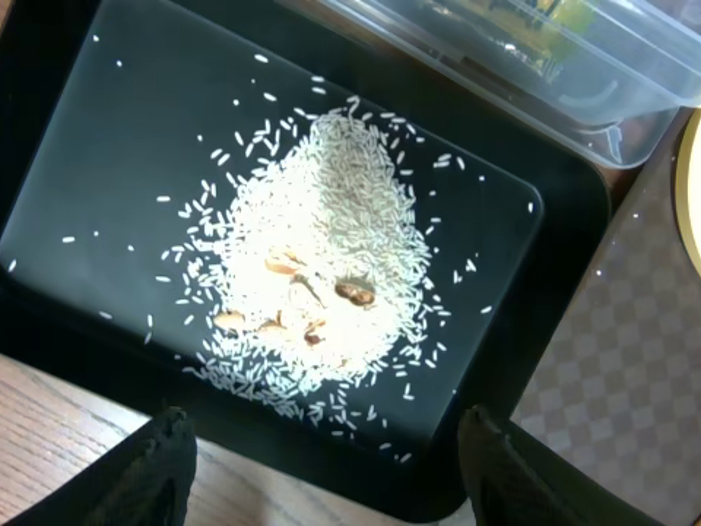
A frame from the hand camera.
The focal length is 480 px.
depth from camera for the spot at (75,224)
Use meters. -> 0.231 meters
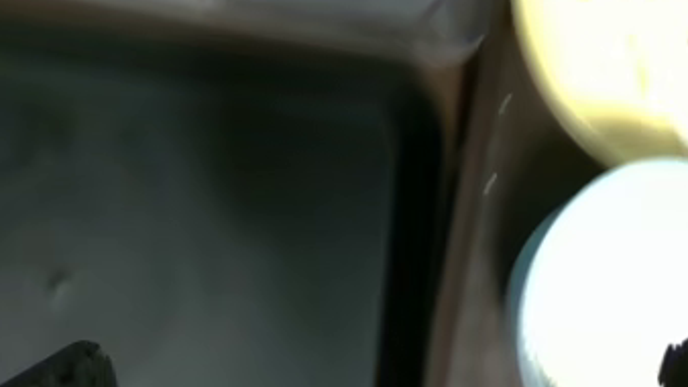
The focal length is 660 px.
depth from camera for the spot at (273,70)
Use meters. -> 0.266 meters
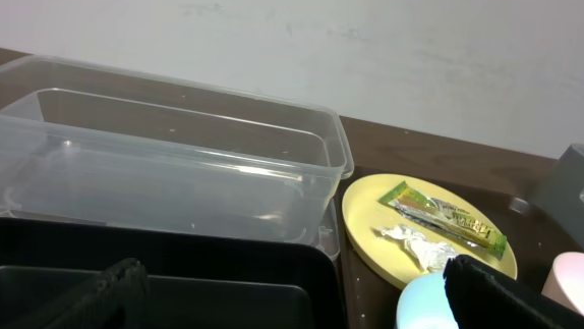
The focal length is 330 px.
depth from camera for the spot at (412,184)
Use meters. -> 0.425 meters
